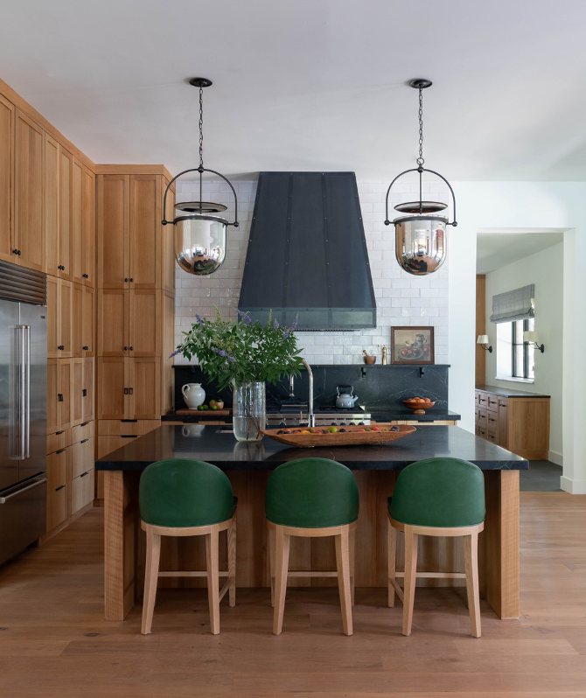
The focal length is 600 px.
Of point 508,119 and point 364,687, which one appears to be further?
point 508,119

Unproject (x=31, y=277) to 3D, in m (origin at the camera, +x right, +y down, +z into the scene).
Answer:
(-1.75, -0.48, 4.02)

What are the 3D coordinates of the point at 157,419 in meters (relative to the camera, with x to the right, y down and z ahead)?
(-1.23, 0.64, 5.50)

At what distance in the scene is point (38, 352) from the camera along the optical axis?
4.07m

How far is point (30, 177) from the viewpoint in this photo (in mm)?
4105

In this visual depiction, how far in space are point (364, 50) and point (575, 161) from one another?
2891 mm

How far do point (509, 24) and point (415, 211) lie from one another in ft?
3.36

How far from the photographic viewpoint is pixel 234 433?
3.48 m

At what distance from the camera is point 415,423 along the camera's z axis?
5.41 meters

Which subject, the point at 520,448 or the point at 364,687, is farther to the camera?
the point at 520,448

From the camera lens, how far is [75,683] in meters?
2.50

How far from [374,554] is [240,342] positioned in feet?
4.72

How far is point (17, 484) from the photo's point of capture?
12.5 feet

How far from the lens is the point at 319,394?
594 centimetres

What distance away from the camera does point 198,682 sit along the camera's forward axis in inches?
98.7

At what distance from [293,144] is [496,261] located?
5.88 m

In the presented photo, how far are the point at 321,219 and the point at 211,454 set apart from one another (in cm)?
319

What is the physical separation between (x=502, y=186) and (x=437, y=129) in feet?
5.73

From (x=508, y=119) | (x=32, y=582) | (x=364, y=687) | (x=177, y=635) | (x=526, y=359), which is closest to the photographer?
(x=364, y=687)

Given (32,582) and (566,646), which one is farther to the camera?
(32,582)

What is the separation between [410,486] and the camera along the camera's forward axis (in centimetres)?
285

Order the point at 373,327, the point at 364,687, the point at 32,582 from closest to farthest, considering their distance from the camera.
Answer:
the point at 364,687 → the point at 32,582 → the point at 373,327

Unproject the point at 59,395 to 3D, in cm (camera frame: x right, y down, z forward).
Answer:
(-179, 36, 462)
